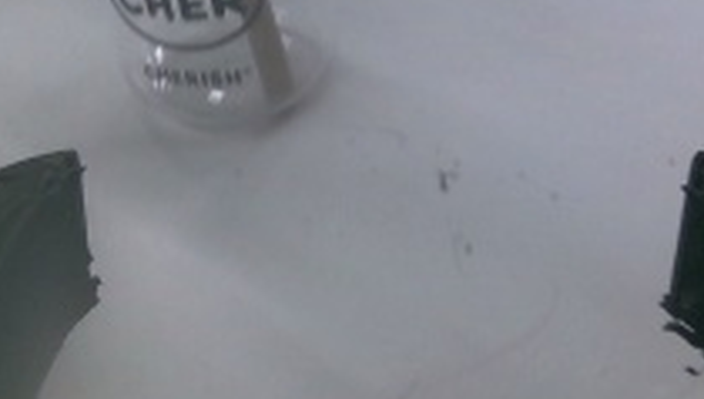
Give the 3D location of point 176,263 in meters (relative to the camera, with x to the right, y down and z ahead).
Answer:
(-0.046, 0.016, 0.189)

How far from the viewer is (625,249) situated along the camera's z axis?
0.615 feet

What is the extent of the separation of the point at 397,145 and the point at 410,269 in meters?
0.05

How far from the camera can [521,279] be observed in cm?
18.2

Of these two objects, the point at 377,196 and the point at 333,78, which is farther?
the point at 333,78

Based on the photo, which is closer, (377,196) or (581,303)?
(581,303)

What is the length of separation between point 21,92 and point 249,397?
0.14m

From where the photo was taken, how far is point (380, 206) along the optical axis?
0.659ft

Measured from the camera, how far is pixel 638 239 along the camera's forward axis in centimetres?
19.0

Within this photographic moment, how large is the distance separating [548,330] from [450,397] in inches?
1.14

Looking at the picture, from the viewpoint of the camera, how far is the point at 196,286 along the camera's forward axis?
0.18 m

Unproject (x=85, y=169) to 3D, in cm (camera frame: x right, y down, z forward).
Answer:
(-8.0, -0.9, 21.5)

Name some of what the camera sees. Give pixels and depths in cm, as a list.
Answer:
- jar (199,15): 18.8 cm

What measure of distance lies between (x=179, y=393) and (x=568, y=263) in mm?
98

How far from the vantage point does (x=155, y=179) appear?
0.21 m

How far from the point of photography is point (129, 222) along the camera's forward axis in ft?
0.65

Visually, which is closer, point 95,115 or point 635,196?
point 635,196

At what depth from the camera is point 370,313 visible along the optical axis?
176 mm
